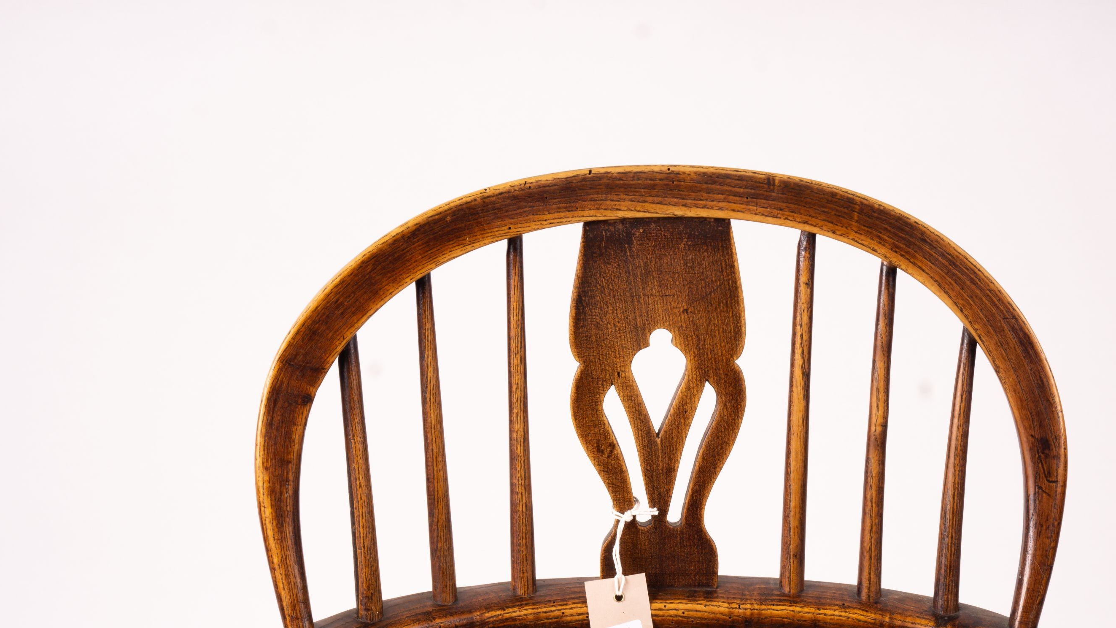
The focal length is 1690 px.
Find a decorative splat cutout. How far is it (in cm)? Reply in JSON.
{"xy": [606, 352], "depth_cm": 94.8}
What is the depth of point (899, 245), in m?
0.924
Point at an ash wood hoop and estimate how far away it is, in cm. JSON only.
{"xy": [654, 199], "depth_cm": 92.2}
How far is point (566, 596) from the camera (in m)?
0.969
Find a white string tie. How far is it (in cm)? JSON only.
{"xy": [616, 545], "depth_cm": 96.6}
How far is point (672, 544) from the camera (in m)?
0.969
